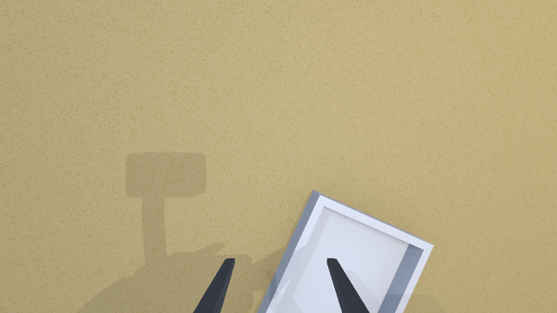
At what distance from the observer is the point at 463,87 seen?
0.229 meters

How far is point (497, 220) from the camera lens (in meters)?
0.242

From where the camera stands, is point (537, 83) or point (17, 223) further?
point (537, 83)

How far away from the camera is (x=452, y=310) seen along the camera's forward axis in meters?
0.241

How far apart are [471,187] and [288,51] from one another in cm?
23.0

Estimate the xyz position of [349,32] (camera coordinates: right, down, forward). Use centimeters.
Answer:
(6.6, -11.5, 21.2)

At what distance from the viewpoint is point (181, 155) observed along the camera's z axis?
201 millimetres

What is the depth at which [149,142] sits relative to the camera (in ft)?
0.646

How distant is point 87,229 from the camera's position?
7.67 inches

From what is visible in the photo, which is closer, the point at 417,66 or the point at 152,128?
the point at 152,128

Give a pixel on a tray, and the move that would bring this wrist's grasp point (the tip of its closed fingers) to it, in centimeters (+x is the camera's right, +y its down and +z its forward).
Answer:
(358, 252), offset (7.6, 1.9, 5.9)

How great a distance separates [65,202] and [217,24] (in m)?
0.197

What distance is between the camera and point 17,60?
0.182 metres

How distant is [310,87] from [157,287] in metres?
0.227

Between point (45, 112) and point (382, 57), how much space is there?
0.296 m

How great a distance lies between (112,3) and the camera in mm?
188

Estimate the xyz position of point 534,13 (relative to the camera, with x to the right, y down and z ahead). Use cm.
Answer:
(26.1, -14.6, 23.3)
